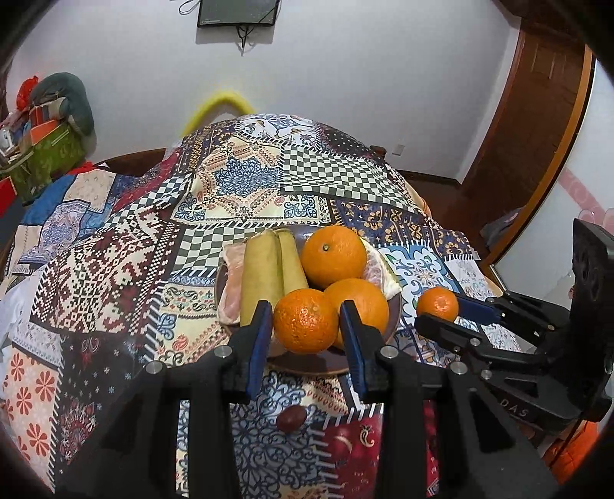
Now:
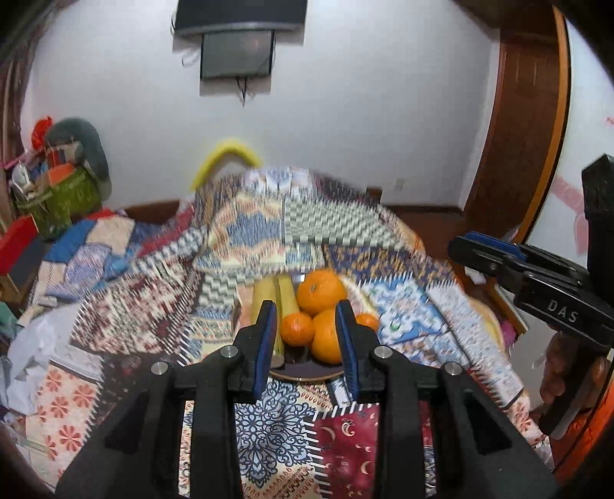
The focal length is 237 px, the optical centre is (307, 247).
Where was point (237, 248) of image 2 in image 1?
[226, 197]
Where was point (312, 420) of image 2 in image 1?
[322, 428]
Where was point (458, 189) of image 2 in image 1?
[458, 162]
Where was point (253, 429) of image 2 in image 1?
[246, 440]
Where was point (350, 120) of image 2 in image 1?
[355, 78]
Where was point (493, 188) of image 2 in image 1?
[495, 167]
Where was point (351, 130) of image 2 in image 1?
[355, 89]
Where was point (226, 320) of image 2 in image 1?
[209, 287]
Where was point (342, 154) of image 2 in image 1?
[344, 112]
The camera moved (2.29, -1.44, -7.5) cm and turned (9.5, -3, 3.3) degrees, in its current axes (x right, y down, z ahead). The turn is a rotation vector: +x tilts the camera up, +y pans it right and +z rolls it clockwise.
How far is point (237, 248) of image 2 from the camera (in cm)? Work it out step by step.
Match in image 1: (226, 197)
Lens distortion: small
Without the rotation = (226, 197) rotated by (-9.5, 3, -3.3) degrees = (240, 242)
Shift in y = 242 - 248 = -6 px, too small to triangulate
Depth ≈ 44.7 cm
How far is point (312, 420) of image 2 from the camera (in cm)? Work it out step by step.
Match in image 1: (322, 428)
Lens distortion: too large to triangulate
Depth ≈ 19.5 cm
